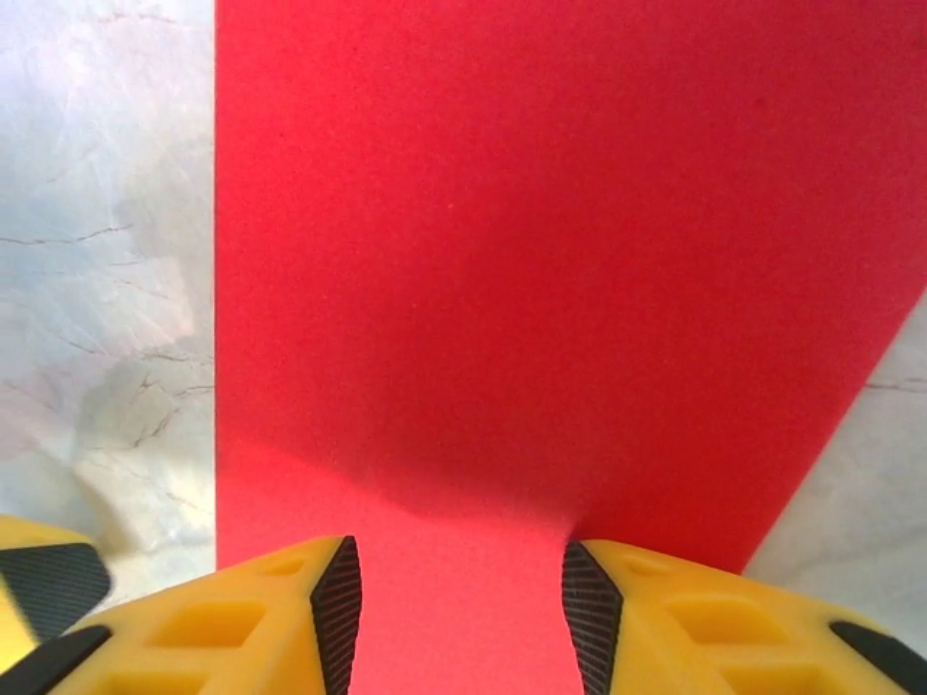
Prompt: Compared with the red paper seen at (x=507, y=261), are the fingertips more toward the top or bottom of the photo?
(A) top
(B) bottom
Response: (B) bottom

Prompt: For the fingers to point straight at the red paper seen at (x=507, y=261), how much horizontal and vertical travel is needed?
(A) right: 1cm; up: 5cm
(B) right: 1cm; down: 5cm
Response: (A) right: 1cm; up: 5cm

